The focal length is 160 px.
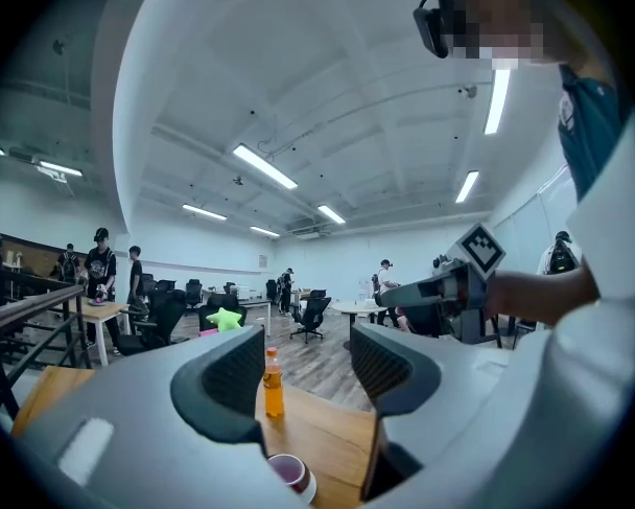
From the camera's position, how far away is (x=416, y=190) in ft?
13.84

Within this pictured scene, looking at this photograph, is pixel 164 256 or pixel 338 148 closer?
pixel 338 148

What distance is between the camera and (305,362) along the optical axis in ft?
6.84

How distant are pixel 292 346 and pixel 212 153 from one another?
3.95 metres

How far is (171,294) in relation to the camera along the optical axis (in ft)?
5.25

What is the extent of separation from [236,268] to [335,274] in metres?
3.92

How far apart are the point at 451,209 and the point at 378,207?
228.7 centimetres

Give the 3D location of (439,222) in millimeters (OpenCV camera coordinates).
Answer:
(3819, -994, 4210)

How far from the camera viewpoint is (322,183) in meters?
3.98

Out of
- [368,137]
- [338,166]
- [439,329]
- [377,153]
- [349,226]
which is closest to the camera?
[439,329]

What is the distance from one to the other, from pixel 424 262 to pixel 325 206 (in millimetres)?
3438

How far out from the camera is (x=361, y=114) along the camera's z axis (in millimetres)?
2068

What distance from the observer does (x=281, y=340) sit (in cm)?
290.9

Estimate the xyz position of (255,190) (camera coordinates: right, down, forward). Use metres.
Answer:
(-1.701, -1.757, 3.951)

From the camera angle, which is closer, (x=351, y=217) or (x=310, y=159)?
(x=310, y=159)

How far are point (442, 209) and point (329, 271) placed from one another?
427.0cm

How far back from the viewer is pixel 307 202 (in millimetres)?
4896

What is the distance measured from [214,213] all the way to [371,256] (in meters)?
5.00

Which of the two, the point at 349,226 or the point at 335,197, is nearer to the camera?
the point at 335,197

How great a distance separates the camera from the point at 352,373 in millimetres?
1754

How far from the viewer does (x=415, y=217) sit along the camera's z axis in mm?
4381

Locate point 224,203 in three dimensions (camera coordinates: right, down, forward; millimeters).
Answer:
(-2843, -1563, 4214)

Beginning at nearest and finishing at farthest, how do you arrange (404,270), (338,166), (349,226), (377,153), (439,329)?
(439,329), (377,153), (338,166), (404,270), (349,226)
